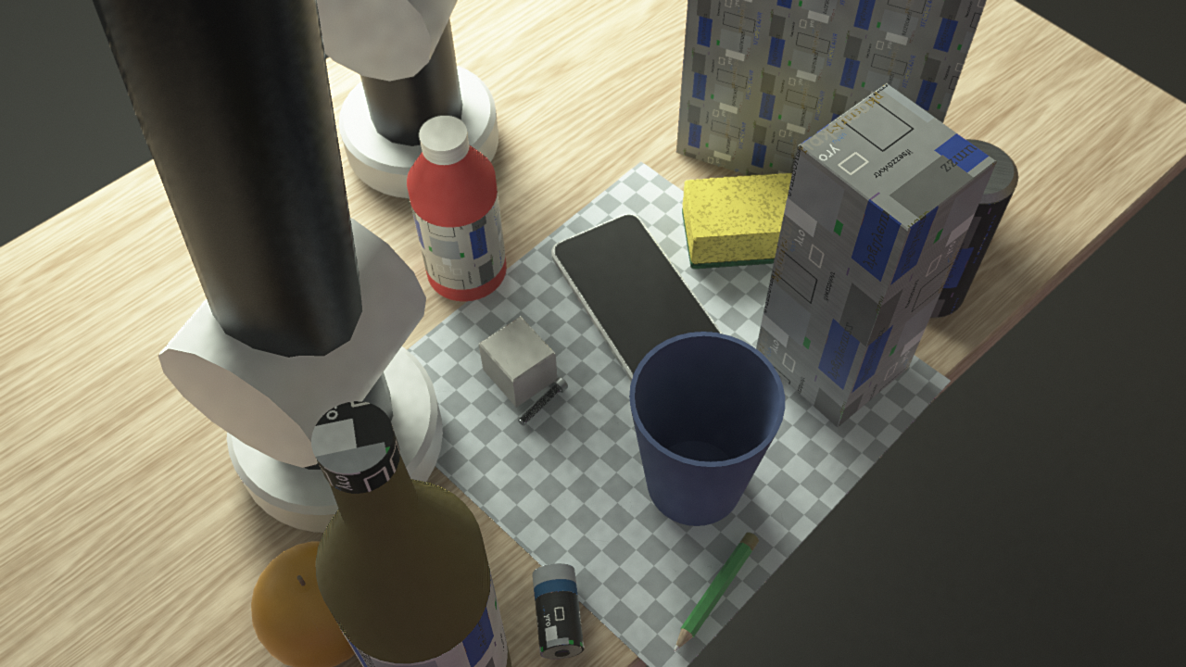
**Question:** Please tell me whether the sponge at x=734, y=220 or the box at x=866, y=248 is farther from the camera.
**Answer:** the sponge

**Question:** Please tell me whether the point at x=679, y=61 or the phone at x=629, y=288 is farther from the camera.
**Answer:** the point at x=679, y=61

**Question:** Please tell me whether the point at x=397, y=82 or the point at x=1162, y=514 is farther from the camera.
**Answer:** the point at x=1162, y=514

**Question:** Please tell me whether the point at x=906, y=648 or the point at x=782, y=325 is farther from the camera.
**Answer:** the point at x=906, y=648

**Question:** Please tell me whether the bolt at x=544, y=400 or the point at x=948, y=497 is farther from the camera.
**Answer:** the point at x=948, y=497

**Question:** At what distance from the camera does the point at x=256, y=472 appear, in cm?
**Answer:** approximately 70.4 centimeters

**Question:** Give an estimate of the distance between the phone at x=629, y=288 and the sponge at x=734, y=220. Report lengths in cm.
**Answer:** approximately 8.9 centimeters

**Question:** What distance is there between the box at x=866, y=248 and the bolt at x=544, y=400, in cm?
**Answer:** approximately 25.0 centimeters

